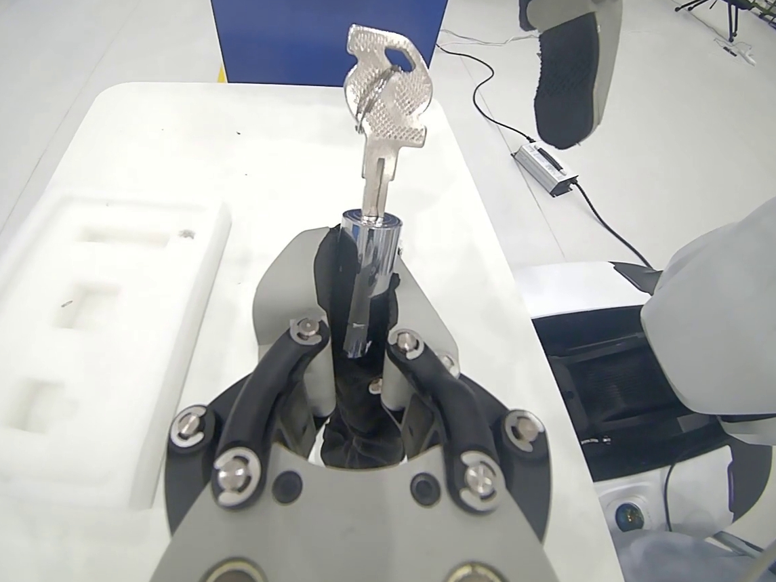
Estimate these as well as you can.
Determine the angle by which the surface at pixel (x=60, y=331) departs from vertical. 84 deg.
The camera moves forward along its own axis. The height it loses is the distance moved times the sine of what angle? 60 deg.
